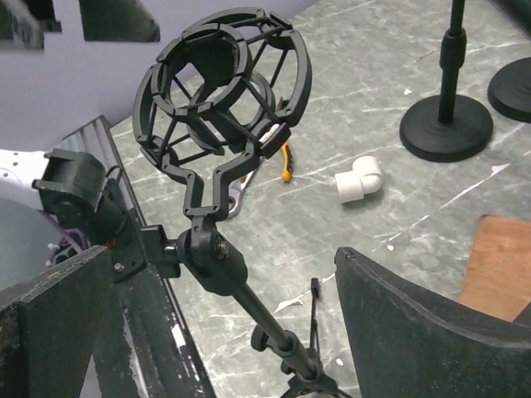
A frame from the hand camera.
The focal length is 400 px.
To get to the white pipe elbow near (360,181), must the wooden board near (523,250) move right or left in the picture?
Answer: left
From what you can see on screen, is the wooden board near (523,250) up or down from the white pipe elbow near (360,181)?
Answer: down
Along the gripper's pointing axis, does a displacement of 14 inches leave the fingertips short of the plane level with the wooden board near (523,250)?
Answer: nope
